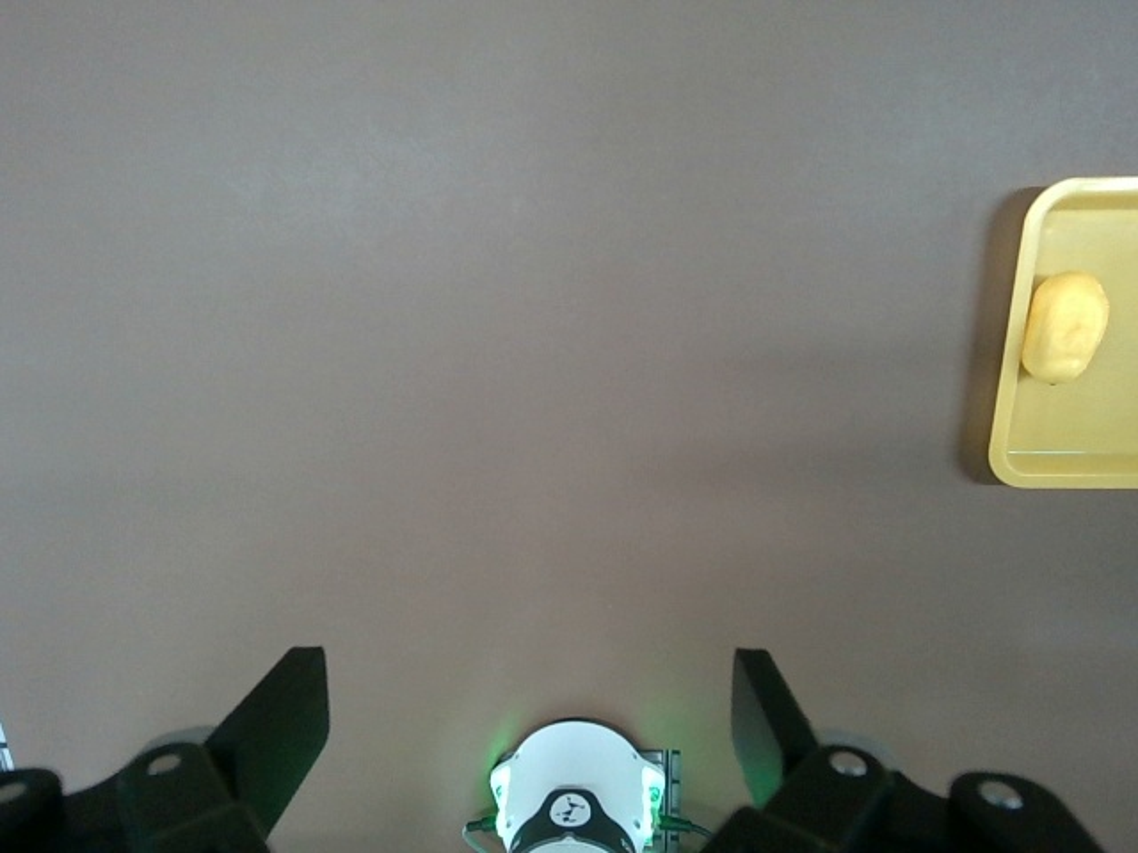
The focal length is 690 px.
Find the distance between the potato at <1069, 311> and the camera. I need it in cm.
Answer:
56.1cm.
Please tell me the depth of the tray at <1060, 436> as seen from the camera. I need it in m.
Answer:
0.613m.
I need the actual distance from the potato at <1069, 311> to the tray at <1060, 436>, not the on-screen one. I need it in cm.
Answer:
11.9cm.
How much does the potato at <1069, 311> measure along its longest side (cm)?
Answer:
9.1cm.
